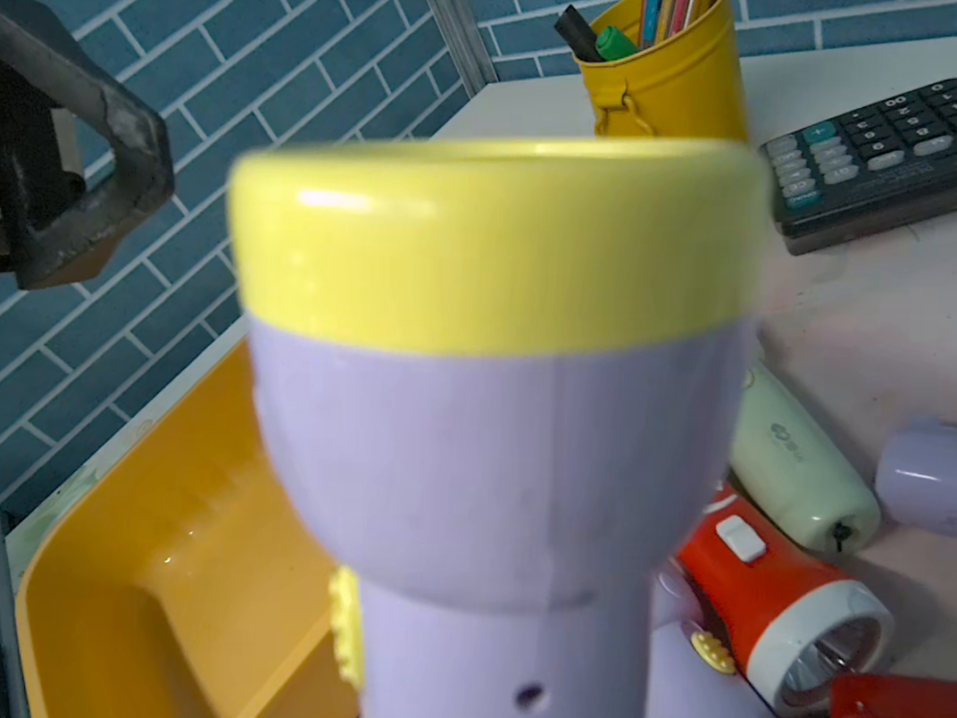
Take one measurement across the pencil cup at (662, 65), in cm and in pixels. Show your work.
Real size ≈ 9.1 cm
Opposite edges: (582, 75), (738, 57)
Size in the image = √((738 − 582)² + (75 − 57)²) = 157 px
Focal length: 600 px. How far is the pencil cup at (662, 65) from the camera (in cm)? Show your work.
Distance from the camera = focal length × real size / size in the image = 600 × 9.1 / 157 = 34.8 cm
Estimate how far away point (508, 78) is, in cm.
79.5
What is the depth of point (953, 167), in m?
0.30
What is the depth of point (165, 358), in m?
0.66
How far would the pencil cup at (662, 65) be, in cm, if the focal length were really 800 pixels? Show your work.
Distance from the camera = focal length × real size / size in the image = 800 × 9.1 / 157 = 46.4 cm
